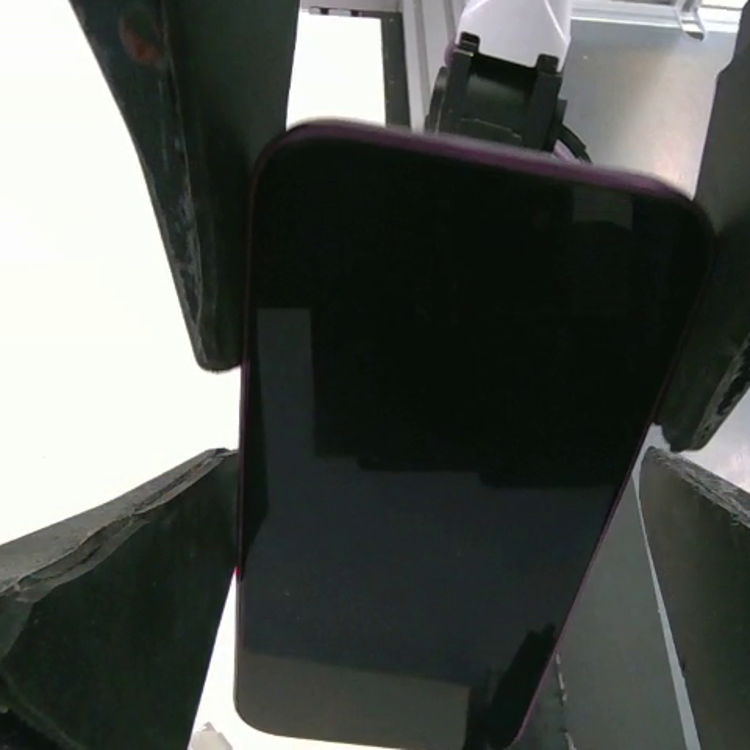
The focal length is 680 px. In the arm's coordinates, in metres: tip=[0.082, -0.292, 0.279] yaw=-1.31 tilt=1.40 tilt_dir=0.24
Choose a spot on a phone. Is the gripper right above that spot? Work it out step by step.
Phone: pixel (478, 274)
Going straight down, the gripper lands at: (440, 466)
Gap right in the picture: about -0.001 m
Gap up in the picture: about 0.012 m
Picture right, in the arm's axes = (cos(yaw), sin(yaw)) = (cos(-1.31), sin(-1.31)) = (0.258, -0.966)
Picture up, in the arm's axes = (-sin(yaw), cos(yaw)) = (0.966, 0.258)
Move = gap right * picture right + gap up * picture up = -0.001 * (0.258, -0.966) + 0.012 * (0.966, 0.258) = (0.011, 0.004) m
Goal = tip + move = (0.082, -0.292) + (0.011, 0.004) = (0.093, -0.288) m
Length of the move = sqrt(0.011^2 + 0.004^2) = 0.012 m
Lined up (within 0.02 m)? 0.012 < 0.02, so yes
